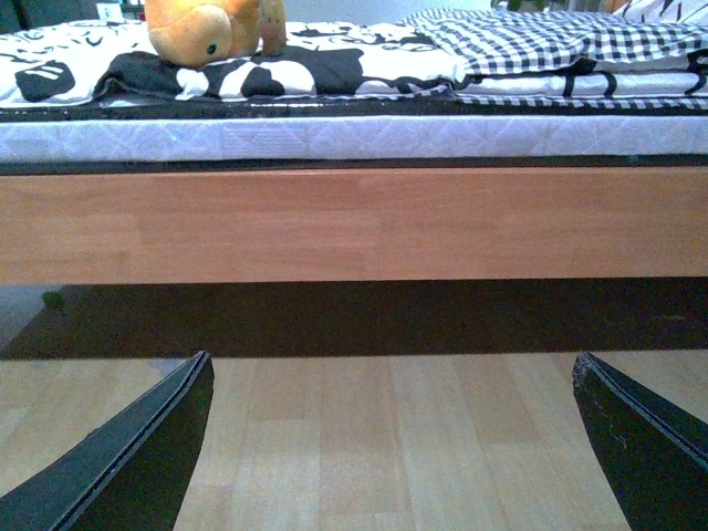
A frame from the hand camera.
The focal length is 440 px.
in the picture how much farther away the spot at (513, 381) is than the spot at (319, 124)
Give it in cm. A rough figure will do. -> 25 cm
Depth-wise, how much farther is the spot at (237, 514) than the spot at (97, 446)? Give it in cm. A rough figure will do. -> 56 cm
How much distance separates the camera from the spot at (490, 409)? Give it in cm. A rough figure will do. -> 80 cm
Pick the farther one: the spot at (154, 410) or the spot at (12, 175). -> the spot at (12, 175)
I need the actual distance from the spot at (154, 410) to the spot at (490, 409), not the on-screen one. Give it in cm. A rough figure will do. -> 80 cm
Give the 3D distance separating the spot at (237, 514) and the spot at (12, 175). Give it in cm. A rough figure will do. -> 58 cm
